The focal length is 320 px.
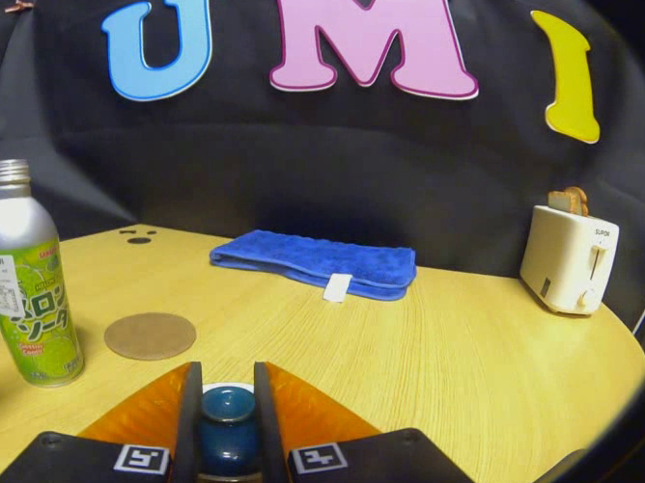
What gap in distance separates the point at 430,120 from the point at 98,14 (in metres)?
0.89

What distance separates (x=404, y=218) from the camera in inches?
22.05

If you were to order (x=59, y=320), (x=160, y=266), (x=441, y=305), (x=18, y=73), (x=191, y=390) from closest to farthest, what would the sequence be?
(x=191, y=390), (x=59, y=320), (x=441, y=305), (x=160, y=266), (x=18, y=73)

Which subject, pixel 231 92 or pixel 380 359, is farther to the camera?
pixel 231 92

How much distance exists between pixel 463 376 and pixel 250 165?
0.54 meters

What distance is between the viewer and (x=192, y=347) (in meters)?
0.27

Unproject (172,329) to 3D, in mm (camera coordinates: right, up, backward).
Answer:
(-151, -108, -285)

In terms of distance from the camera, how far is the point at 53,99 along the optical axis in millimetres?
603

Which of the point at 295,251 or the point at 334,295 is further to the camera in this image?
the point at 295,251

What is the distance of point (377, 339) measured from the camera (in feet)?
1.06

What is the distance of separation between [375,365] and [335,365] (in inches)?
1.51

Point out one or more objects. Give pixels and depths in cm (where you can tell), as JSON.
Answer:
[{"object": "table", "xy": [475, 369]}, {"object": "bottle", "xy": [28, 274], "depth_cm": 11.5}, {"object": "teacup", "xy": [224, 389], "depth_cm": 10.9}, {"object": "coaster", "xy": [149, 335], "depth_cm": 26.2}]

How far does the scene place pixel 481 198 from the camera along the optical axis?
0.50 m

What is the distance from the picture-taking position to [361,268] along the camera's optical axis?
0.50 meters

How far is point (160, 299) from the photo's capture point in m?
0.36

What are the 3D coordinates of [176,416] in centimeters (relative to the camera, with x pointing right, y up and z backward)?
(-4.4, -7.0, -8.2)

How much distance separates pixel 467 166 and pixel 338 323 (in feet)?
1.21

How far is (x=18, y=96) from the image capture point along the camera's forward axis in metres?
0.57
